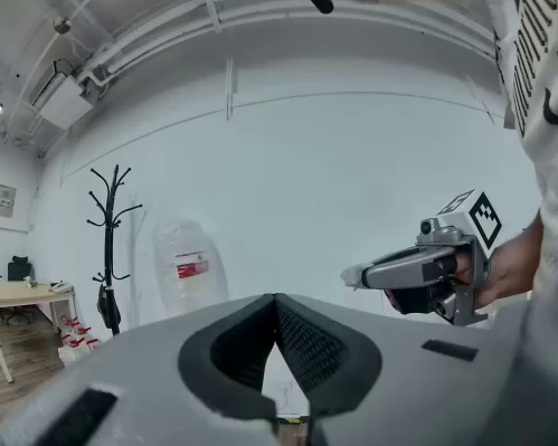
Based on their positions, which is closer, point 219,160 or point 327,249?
point 327,249

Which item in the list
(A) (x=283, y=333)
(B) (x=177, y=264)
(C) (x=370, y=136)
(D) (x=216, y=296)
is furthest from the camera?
(C) (x=370, y=136)

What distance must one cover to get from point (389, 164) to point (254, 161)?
0.810 metres

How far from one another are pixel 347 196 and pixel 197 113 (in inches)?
48.17

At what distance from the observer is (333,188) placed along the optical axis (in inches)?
34.95

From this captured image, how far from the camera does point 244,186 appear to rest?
93.8cm

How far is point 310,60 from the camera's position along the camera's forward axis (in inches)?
39.96

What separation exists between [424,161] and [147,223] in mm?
1884

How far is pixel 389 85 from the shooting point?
3.023ft

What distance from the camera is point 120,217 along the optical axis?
1.021 metres

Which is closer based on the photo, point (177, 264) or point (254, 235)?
point (177, 264)

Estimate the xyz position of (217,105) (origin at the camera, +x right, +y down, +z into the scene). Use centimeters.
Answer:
(-45.6, -87.5, 104.4)

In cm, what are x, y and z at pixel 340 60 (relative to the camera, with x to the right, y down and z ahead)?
(51.6, -130.4, 98.4)

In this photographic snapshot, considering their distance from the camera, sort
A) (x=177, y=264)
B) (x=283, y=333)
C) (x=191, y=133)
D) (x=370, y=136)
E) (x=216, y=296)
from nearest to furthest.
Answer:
(x=283, y=333) → (x=177, y=264) → (x=216, y=296) → (x=370, y=136) → (x=191, y=133)

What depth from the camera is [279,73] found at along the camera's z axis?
1.030m

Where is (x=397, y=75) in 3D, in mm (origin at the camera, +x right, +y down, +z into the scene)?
(987, -1182, 923)

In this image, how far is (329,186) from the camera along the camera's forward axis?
89.2 cm

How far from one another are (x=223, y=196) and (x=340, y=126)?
0.839 meters

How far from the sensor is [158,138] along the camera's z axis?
107.2 cm

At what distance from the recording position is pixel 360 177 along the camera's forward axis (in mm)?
880

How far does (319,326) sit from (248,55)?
189.4 centimetres

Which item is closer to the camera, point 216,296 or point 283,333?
point 283,333

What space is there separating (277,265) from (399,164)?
92.6 cm
